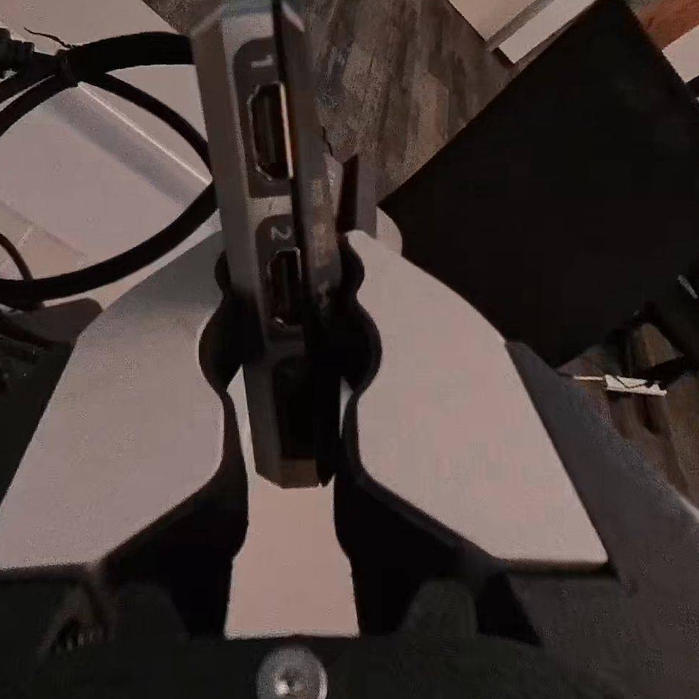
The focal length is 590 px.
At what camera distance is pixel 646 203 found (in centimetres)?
81.5

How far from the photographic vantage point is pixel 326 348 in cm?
10.7

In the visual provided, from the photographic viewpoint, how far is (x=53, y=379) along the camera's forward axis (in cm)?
8.5

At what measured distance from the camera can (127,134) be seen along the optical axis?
11.26 inches

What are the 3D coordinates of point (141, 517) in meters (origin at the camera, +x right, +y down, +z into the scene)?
(-0.025, 0.019, 0.069)

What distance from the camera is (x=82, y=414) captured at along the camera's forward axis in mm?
81

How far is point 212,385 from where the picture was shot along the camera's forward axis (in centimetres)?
9.3

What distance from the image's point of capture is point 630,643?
0.063 m

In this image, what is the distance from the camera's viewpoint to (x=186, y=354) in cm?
9.1

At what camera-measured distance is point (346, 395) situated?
0.114 m

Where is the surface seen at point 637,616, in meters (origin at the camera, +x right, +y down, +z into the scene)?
(0.028, 0.025, 0.065)
